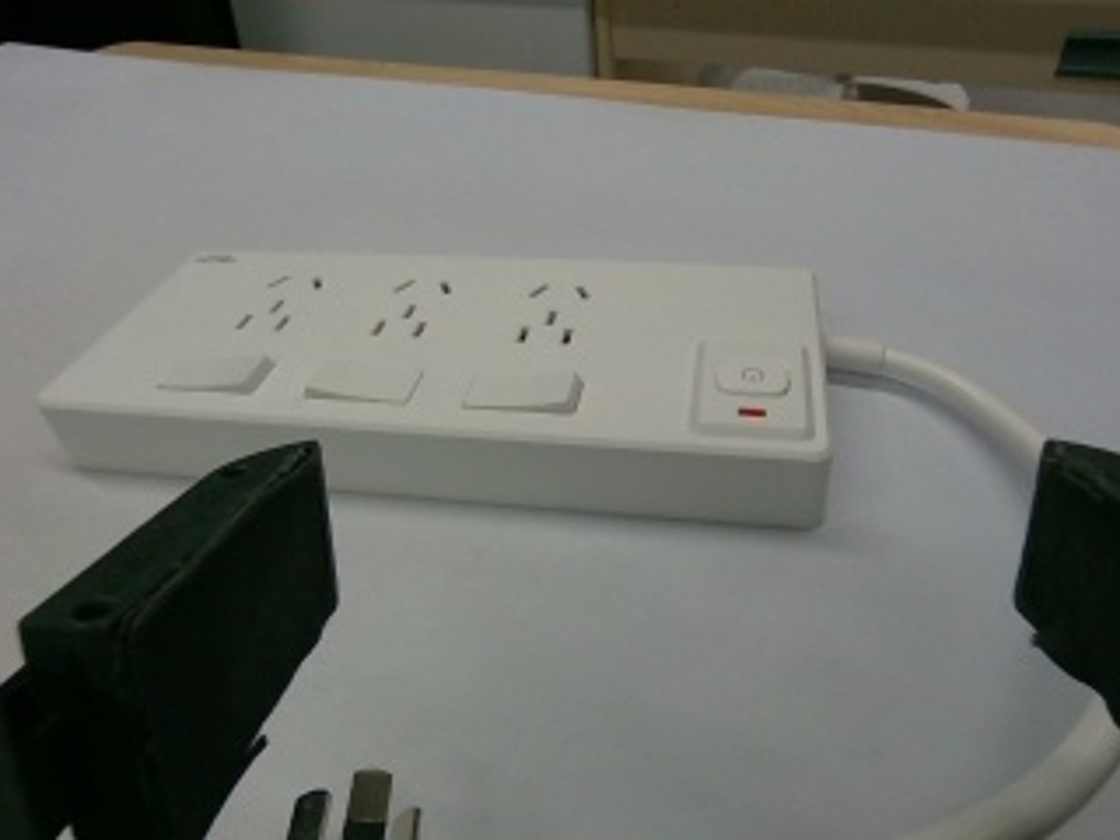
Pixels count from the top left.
What's the physical length of the power strip?
=> About 8.3 in
Find the distance between the power strip and the camera.
=> About 7.8 in
